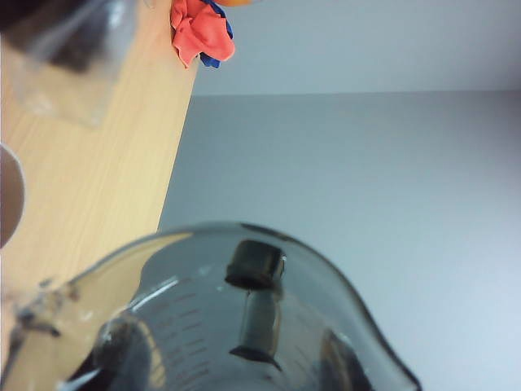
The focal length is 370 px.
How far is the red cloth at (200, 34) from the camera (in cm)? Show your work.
Physical size ≈ 14.0 cm
Edge pixels: (172, 34), (232, 34)
Apparent size = 232 - 172 = 60 px
Distance from the camera = focal length · physical size / apparent size = 370 · 14.0 / 60 = 86.3 cm
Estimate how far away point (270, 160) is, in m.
2.175
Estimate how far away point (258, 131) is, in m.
2.337
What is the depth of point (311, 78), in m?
2.294
